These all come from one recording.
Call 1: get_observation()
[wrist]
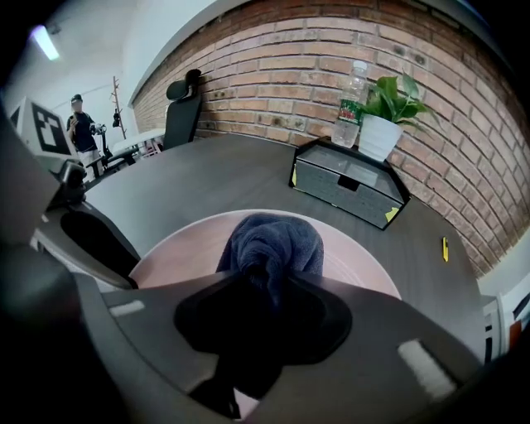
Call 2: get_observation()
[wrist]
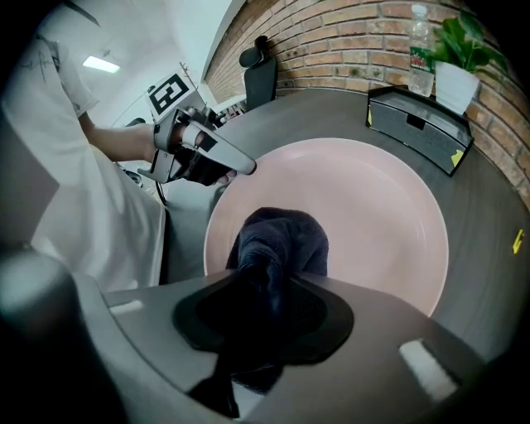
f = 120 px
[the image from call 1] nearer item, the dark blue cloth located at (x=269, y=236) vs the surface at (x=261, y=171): dark blue cloth located at (x=269, y=236)
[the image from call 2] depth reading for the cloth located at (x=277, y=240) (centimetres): 10.0
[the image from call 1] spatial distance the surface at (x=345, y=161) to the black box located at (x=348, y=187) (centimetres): 9.2
